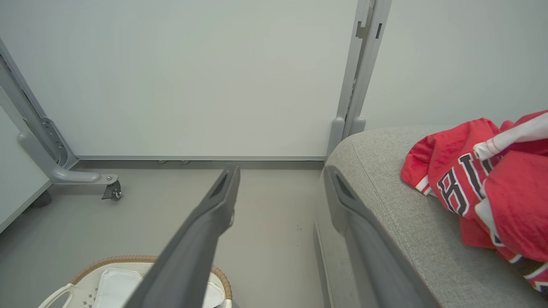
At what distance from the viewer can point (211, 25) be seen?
512 millimetres

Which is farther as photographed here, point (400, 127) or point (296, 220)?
point (296, 220)

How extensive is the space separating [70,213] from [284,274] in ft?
2.268

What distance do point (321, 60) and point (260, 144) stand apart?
1.057 ft

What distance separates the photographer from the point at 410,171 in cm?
27.6

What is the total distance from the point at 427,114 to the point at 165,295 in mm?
817

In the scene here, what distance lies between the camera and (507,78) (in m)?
0.580

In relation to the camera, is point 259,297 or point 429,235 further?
point 259,297

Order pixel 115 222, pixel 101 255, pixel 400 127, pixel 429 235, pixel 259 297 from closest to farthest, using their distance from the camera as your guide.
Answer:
pixel 429 235
pixel 400 127
pixel 259 297
pixel 101 255
pixel 115 222

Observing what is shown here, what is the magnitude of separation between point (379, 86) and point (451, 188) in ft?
1.572

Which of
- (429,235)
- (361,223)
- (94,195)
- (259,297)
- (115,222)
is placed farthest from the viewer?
(94,195)

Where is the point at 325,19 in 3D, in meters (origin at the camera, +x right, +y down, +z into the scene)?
(0.127, -0.329, 0.509)

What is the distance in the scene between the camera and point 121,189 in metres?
0.722

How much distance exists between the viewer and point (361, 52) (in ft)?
1.844

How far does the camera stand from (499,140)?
0.180 metres

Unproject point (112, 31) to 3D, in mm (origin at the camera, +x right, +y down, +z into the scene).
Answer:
(-407, -310, 512)

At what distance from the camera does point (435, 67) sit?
57.2cm

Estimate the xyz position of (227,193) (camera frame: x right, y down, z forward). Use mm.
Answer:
(-20, 17, 90)

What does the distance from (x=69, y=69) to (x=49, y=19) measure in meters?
0.127

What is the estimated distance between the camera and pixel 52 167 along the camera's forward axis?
2.026ft

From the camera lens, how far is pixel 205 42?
1.755 ft

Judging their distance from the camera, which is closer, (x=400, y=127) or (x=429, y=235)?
(x=429, y=235)

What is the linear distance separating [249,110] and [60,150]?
2.244 feet
